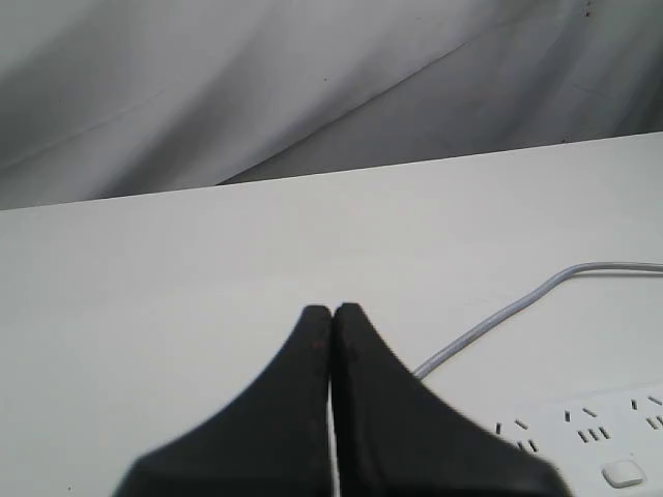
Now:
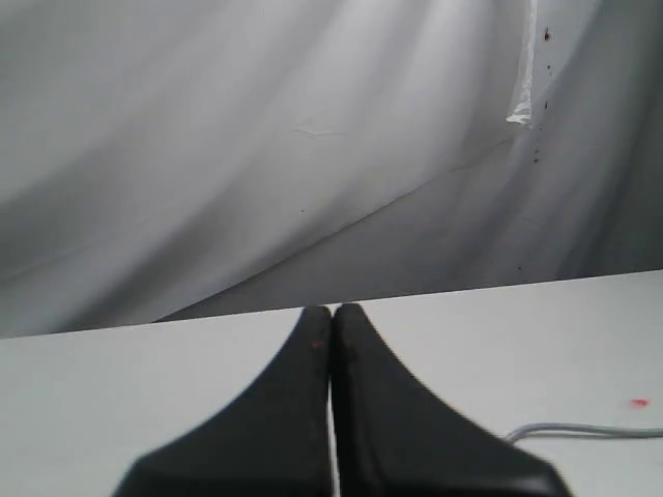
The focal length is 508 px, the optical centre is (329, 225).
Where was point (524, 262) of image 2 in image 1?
[569, 133]
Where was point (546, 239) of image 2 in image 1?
[594, 107]
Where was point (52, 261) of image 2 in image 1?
[68, 137]
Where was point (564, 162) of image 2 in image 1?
[620, 14]
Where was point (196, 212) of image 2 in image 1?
[212, 82]
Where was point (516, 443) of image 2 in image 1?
[564, 282]
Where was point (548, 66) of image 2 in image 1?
out of view
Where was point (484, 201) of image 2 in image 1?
[527, 63]
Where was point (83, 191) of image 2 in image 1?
[90, 58]
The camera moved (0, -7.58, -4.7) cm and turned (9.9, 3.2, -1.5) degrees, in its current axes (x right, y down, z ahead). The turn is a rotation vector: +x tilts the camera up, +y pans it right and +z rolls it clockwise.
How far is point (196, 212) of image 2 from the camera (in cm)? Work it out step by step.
In image 1: (212, 82)
Lens distortion: small
Corrected for the turn = (212, 82) rotated by (-9.9, -3.2, 1.5) degrees = (189, 169)
Shift in y = 169 - 212 = -43 px
Pixels from centre = 169 - 225 = -56 px
Depth = (focal length · move down - pixels from centre · move ahead) / shift = (508 · (-7.58) - (-56) · (-4.7)) / (-43) = (-3850.64 - 263.2) / (-43) = -4113.84 / (-43) = 95.7 cm
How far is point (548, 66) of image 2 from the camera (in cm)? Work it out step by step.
In image 1: out of view, so can't triangulate
Depth ≈ 106.5 cm
